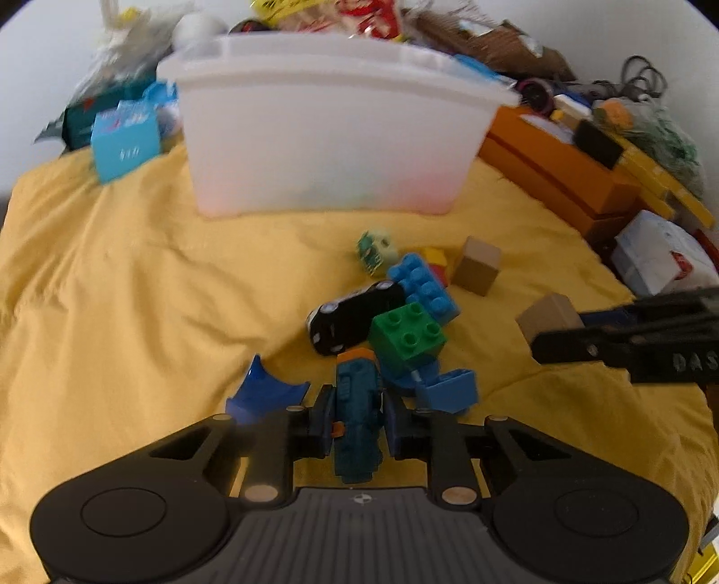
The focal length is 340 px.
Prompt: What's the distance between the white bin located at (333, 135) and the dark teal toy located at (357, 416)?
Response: about 18.9 cm

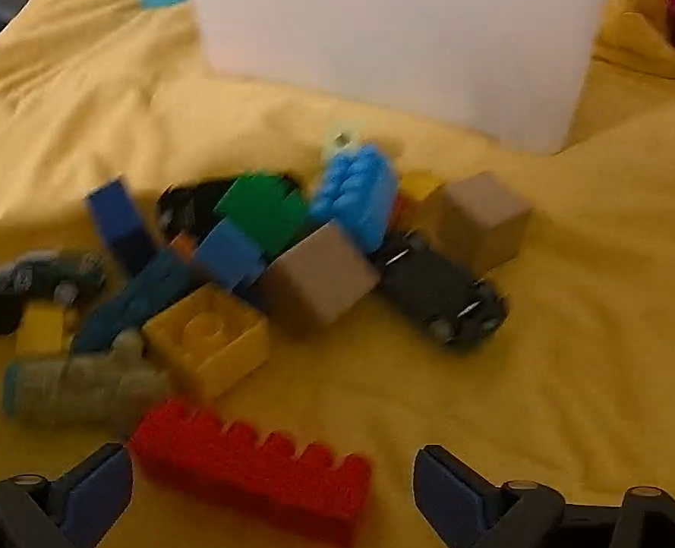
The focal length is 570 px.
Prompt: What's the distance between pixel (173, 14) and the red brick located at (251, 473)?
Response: about 37.0 cm

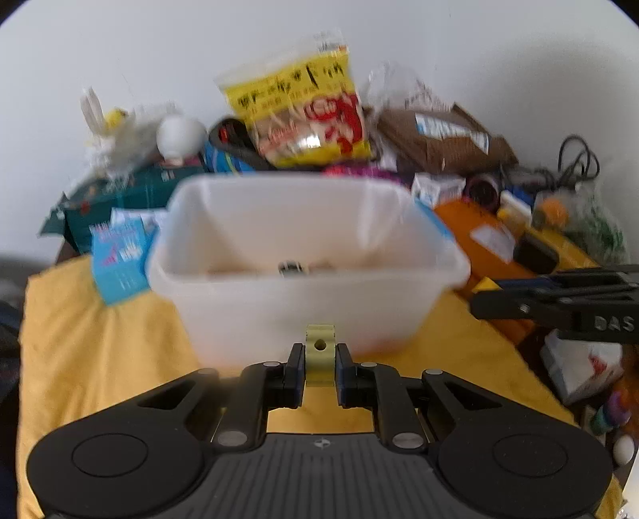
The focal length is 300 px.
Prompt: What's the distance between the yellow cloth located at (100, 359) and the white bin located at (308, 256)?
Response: about 29.0 cm

